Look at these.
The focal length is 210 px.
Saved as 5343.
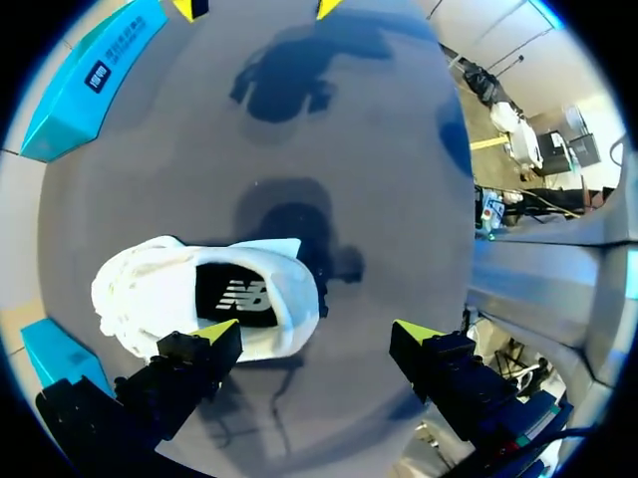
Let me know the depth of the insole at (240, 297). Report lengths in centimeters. Roughly 18.0 cm.
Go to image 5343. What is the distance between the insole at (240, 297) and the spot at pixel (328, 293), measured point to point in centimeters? Estimated: 9.7 cm.
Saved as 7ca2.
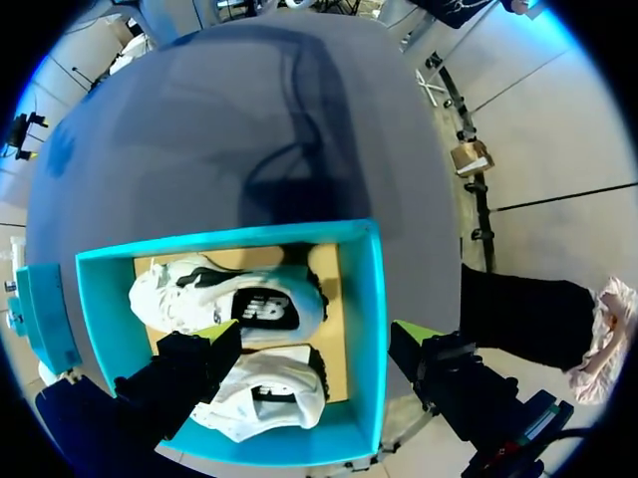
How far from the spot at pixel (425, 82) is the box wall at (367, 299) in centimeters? Roughly 189.7 cm.
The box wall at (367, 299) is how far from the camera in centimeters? Depth: 19.4 cm.
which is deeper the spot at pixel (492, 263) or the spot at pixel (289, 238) The farther one is the spot at pixel (492, 263).
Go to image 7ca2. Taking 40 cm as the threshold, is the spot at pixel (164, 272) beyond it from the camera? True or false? false
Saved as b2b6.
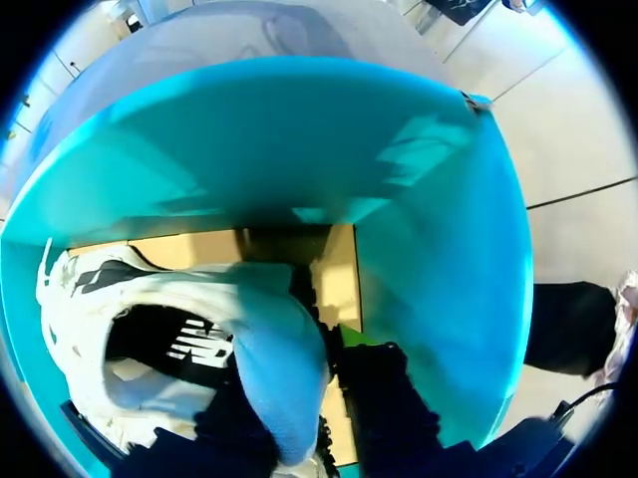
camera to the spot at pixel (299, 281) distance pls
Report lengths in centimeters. Around 15.9 cm.
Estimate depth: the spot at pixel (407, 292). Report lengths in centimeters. Roughly 9.5 cm from the viewpoint.
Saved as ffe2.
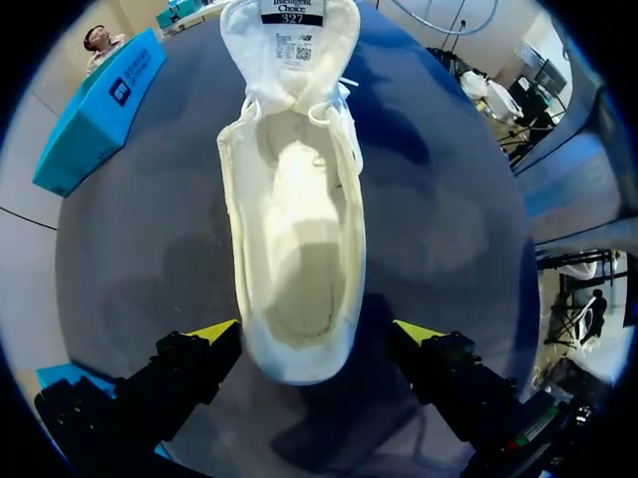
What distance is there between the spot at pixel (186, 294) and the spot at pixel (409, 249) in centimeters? The distance is about 23.4 cm.
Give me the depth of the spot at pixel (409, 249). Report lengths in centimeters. Estimated at 19.6 cm.
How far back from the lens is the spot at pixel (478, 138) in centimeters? Roughly 22.5 cm.
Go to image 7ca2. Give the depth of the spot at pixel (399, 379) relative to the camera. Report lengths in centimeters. The depth is 31.6 cm.
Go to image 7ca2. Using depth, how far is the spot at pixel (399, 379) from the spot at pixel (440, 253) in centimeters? 24.9 cm or so.
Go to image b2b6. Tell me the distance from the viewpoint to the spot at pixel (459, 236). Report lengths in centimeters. Depth: 5.8 cm.
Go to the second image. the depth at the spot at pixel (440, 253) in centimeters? 33.1 cm, roughly.
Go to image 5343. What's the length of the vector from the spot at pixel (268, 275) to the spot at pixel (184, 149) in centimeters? I'd say 20.3 cm.
